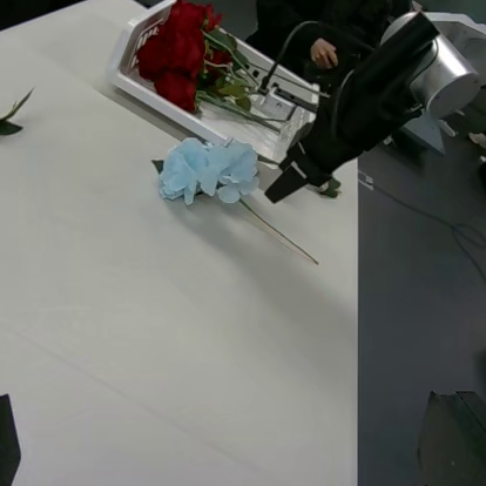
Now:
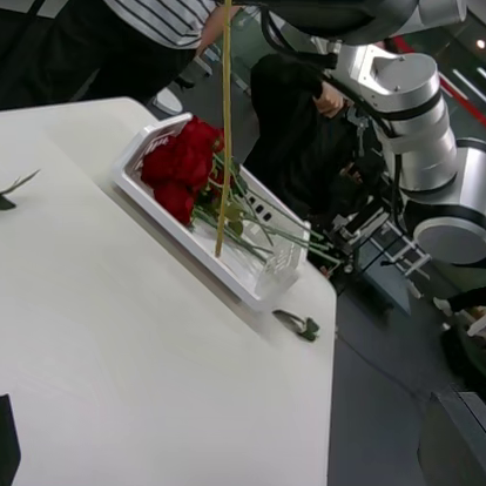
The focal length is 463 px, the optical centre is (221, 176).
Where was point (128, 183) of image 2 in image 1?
[126, 82]
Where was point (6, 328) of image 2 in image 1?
[39, 238]
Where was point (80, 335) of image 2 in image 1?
[108, 232]
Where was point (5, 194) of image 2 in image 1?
[8, 118]
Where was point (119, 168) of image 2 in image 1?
[114, 69]
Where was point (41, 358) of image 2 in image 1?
[77, 257]
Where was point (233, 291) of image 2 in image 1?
hidden
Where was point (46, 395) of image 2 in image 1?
[88, 286]
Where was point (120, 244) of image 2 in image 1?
[130, 143]
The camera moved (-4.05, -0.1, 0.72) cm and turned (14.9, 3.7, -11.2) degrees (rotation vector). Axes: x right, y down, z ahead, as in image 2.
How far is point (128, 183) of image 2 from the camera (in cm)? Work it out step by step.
Match in image 1: (126, 82)
Lens distortion: small
With the camera's turn undone = (126, 82) rotated by (-14.9, -3.7, 11.2) degrees = (105, 183)
Parallax in x = 105 - 128 = -23 px
Pixels from centre = 105 - 221 = -116 px
Depth = (focal length × move right - pixels from centre × move ahead) / parallax = (463 × (-4.05) - (-116) × 0.72) / (-23) = (-1875.15 - (-83.52)) / (-23) = -1791.63 / (-23) = 77.9 cm
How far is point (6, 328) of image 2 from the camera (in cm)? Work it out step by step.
Match in image 1: (39, 238)
Lens distortion: small
With the camera's turn undone = (39, 238) rotated by (-14.9, -3.7, 11.2) degrees = (-31, 327)
Parallax in x = -31 - 6 = -37 px
Pixels from centre = -31 - 221 = -252 px
Depth = (focal length × move right - pixels from centre × move ahead) / parallax = (463 × (-4.05) - (-252) × 0.72) / (-37) = (-1875.15 - (-181.44)) / (-37) = -1693.71 / (-37) = 45.8 cm
